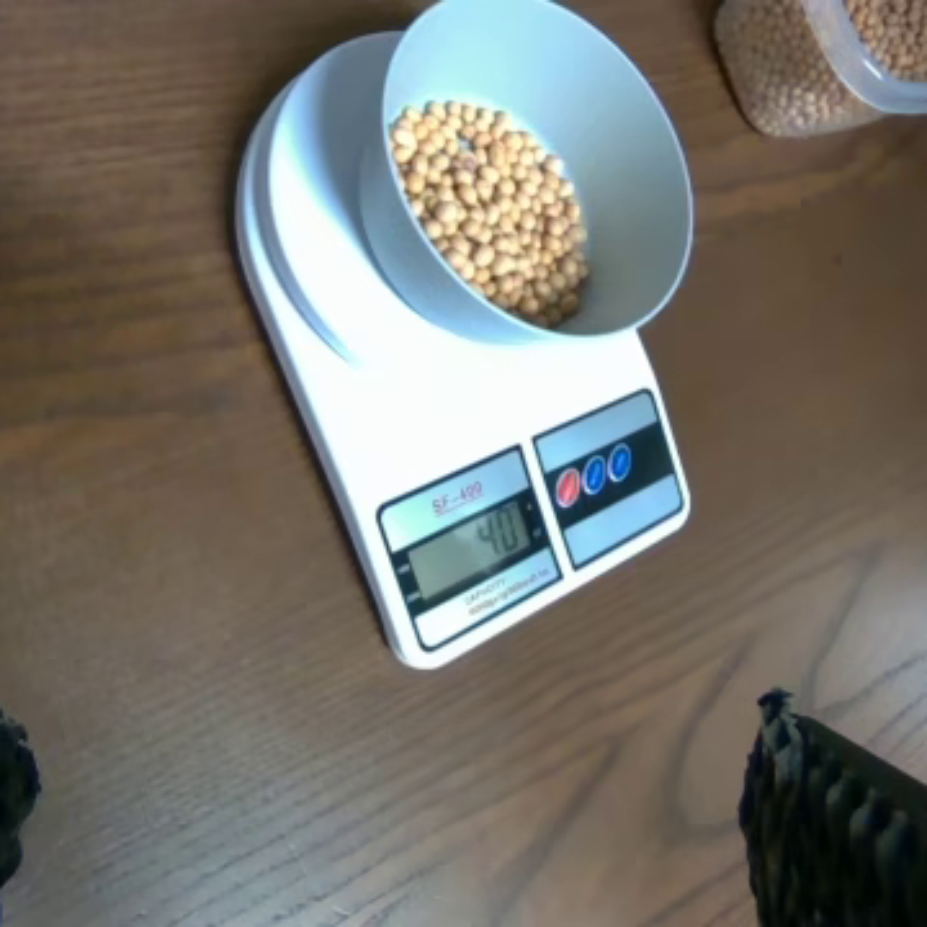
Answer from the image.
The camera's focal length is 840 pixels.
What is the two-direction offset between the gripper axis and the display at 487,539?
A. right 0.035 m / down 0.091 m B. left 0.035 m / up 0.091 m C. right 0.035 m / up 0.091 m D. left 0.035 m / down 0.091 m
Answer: A. right 0.035 m / down 0.091 m
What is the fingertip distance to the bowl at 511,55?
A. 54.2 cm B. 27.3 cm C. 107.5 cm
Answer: B. 27.3 cm
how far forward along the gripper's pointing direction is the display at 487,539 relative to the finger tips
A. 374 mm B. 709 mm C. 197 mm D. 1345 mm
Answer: C. 197 mm
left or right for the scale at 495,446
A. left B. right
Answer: B. right
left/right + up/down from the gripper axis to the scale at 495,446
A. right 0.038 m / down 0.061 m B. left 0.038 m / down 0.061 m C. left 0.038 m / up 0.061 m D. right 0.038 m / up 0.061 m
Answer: A. right 0.038 m / down 0.061 m
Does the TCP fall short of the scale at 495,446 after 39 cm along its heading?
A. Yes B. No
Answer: B. No
